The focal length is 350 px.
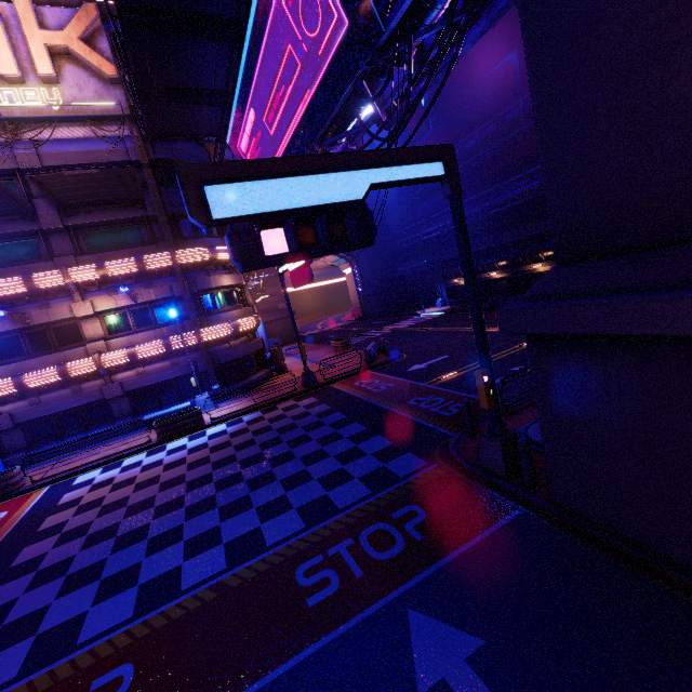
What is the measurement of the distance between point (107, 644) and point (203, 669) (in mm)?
2305

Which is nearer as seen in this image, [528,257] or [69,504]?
[69,504]

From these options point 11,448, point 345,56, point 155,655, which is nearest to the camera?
point 155,655

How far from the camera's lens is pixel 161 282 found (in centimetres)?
2025

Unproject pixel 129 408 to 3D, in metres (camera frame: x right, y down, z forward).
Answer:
(-12.69, 3.64, 20.25)

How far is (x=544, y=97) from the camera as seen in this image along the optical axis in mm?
5152

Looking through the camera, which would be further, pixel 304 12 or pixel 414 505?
pixel 304 12

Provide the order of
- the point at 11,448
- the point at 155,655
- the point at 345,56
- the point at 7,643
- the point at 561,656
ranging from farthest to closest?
the point at 11,448
the point at 345,56
the point at 7,643
the point at 155,655
the point at 561,656

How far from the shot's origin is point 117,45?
12578 millimetres

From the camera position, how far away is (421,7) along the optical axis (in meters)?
8.30

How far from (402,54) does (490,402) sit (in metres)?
9.73

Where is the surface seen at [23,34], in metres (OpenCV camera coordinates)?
(-15.38, -14.86, 16.48)

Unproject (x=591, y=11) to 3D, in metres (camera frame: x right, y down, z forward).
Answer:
(3.11, -4.24, 4.38)

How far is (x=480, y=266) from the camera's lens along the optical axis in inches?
1455

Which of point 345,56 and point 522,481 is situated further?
point 345,56

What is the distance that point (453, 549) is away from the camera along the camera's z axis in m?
6.43

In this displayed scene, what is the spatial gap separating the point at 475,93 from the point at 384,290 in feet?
90.1

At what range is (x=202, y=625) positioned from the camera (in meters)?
6.14

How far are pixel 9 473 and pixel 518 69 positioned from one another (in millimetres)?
55713

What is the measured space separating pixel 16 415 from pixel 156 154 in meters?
16.0

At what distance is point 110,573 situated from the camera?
8.18 metres

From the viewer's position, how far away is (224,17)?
12.8 m

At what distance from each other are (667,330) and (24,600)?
43.7ft
